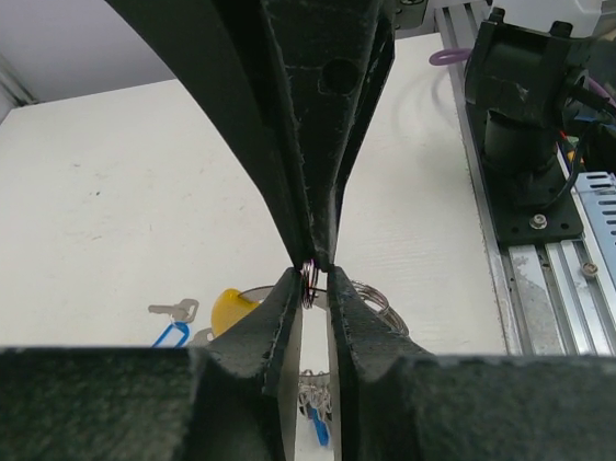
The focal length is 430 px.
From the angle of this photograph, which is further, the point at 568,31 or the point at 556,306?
the point at 556,306

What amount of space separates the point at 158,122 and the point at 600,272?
54.9 centimetres

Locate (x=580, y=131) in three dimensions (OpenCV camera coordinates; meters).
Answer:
(0.281, -0.102, 0.431)

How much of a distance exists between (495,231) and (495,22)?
6.74 inches

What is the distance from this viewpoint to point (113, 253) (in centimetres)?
47.5

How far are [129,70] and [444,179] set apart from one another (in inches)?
22.45

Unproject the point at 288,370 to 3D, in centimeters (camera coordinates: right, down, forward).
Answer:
(-0.4, 3.1, 9.5)

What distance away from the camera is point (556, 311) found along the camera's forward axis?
33.2 cm

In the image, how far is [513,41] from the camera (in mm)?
304

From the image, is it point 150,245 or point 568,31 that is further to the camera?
point 150,245

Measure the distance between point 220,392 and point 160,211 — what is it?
0.480 m

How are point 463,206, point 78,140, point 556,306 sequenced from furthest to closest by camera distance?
1. point 78,140
2. point 463,206
3. point 556,306

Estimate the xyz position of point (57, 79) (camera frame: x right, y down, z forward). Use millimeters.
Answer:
(-438, -265, 750)

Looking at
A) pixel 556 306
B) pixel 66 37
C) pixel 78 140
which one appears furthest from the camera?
pixel 66 37

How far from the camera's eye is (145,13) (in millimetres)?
76

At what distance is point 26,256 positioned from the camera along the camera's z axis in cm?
50.5

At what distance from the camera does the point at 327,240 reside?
0.134 meters

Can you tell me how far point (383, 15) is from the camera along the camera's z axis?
104 millimetres

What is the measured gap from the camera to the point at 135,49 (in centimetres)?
68.9

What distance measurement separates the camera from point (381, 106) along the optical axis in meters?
0.511

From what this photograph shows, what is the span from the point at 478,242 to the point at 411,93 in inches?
8.78

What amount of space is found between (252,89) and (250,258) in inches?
13.50

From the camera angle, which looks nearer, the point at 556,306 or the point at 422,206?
the point at 556,306
